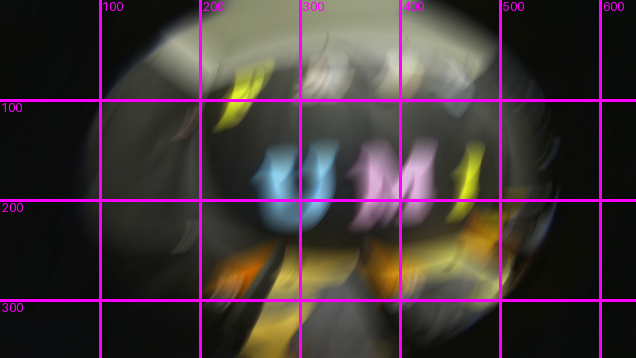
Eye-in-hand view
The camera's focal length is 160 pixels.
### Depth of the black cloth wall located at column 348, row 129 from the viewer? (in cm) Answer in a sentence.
From the viewpoint of this photo, the black cloth wall located at column 348, row 129 is 64.9 cm away.

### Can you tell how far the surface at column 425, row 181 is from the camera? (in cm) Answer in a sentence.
The picture puts the surface at column 425, row 181 at a depth of 59.7 cm.

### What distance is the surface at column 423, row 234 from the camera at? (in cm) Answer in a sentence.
Looking through the camera, the surface at column 423, row 234 is about 62.8 cm away.

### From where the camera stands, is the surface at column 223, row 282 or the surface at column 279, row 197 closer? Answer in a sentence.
When the surface at column 223, row 282 and the surface at column 279, row 197 are compared by distance to the camera, the closer is the surface at column 223, row 282.

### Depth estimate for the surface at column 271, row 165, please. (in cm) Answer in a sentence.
In this image, the depth of the surface at column 271, row 165 is roughly 69.0 cm.

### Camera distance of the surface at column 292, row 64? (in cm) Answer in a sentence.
In this image, the depth of the surface at column 292, row 64 is roughly 66.6 cm.

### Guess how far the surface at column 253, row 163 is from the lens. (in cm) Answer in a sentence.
From the viewpoint of this photo, the surface at column 253, row 163 is 70.4 cm away.

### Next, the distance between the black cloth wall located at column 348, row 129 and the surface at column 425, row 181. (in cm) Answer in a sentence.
distance from the black cloth wall located at column 348, row 129 to the surface at column 425, row 181 is roughly 43.7 cm

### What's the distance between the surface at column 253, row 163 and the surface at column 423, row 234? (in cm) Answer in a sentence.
The distance separating the surface at column 253, row 163 and the surface at column 423, row 234 is roughly 92.2 cm.

